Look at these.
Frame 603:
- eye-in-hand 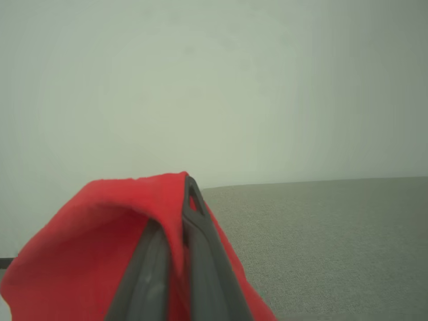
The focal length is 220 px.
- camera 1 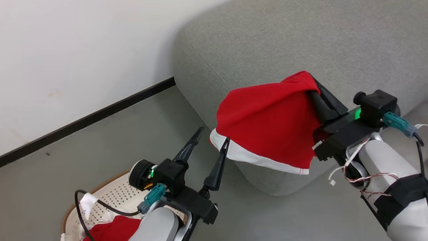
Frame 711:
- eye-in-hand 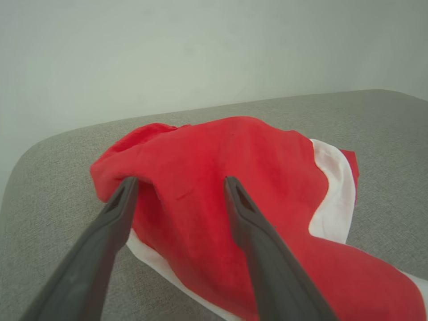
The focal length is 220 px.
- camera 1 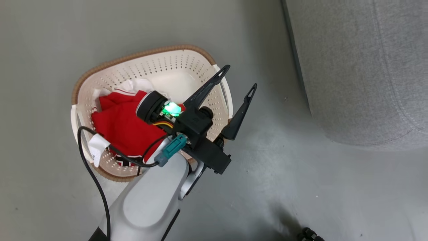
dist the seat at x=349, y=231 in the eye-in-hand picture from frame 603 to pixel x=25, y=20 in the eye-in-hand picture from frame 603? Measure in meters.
about 0.805 m
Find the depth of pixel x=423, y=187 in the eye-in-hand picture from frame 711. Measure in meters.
about 0.246 m
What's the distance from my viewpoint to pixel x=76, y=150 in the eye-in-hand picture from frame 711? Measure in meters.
about 0.233 m
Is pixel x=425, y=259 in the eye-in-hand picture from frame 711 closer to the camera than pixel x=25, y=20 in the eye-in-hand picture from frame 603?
yes
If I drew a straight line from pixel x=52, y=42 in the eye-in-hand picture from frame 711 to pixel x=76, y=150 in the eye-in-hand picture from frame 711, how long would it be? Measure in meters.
about 0.198 m
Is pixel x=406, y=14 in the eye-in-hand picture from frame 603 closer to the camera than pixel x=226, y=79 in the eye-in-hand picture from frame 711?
no
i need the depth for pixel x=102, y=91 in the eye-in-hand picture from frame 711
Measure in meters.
about 0.382 m
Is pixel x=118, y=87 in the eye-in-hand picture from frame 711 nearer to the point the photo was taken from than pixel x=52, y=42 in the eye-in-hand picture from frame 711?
no
